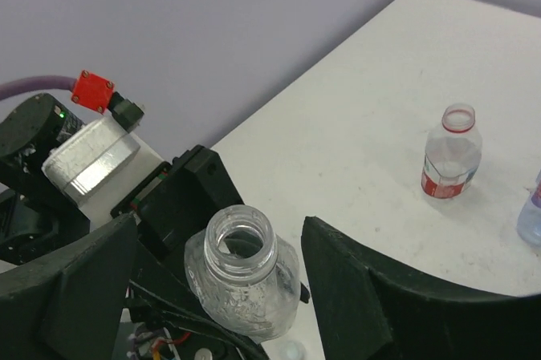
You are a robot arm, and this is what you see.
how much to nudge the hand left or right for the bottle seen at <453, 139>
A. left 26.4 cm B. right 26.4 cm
B
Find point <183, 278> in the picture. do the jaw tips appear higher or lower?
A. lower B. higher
B
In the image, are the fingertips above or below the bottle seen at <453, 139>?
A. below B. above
A
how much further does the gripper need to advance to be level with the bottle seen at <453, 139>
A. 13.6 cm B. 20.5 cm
B
